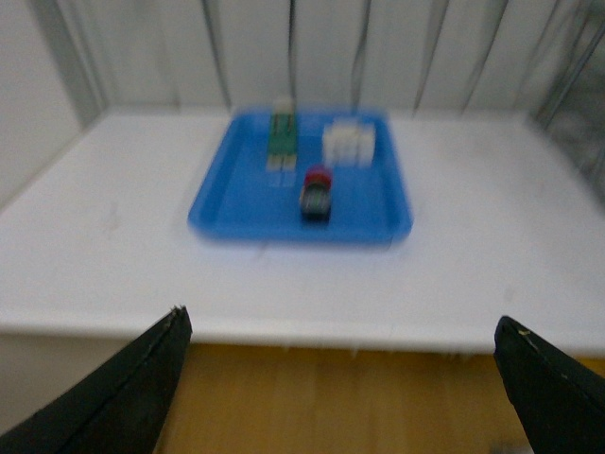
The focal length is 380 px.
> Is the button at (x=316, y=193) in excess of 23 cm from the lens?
Yes
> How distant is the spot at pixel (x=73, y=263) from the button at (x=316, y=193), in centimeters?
30.2 cm
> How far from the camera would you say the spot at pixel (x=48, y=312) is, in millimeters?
393 mm
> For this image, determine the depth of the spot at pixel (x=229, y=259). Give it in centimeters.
44.0 cm
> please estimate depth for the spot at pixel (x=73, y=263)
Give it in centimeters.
44.4 cm
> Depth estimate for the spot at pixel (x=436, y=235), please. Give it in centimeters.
46.3 cm
